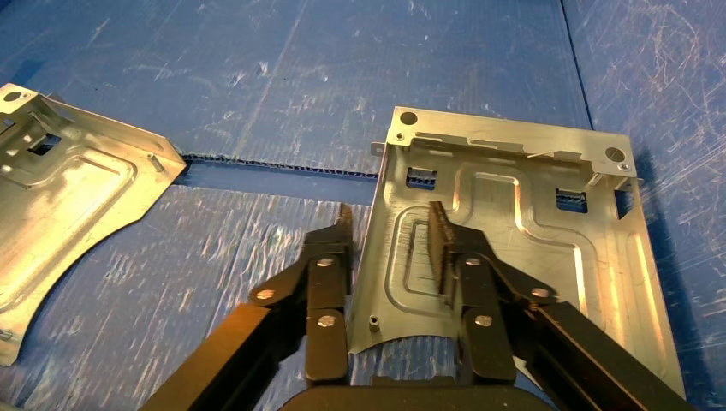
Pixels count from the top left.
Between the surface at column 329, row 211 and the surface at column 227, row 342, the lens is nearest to the surface at column 227, row 342.
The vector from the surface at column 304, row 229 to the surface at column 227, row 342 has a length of 10.6 cm.
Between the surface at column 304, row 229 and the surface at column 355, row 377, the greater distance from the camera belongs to the surface at column 304, row 229.
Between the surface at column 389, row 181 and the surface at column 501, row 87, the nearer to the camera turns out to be the surface at column 389, row 181.
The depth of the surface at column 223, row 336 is 7.9 cm.
